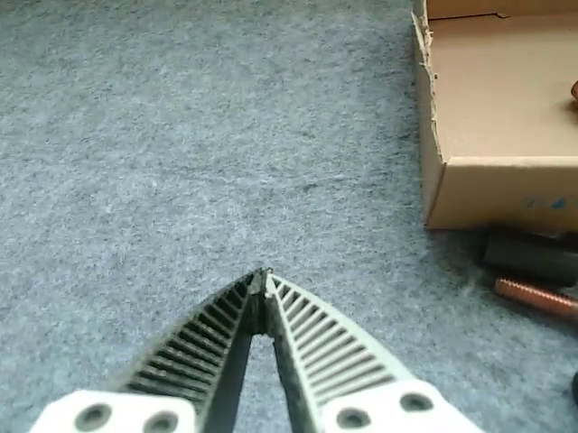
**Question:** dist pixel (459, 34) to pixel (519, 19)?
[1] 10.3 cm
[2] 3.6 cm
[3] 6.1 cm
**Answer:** 2

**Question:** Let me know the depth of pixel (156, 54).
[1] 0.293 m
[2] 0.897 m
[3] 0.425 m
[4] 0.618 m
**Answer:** 1

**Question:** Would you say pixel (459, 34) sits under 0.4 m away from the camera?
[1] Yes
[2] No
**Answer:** 1

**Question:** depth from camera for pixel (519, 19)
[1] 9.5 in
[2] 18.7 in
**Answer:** 1

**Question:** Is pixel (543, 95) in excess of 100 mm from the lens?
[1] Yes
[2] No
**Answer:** 1

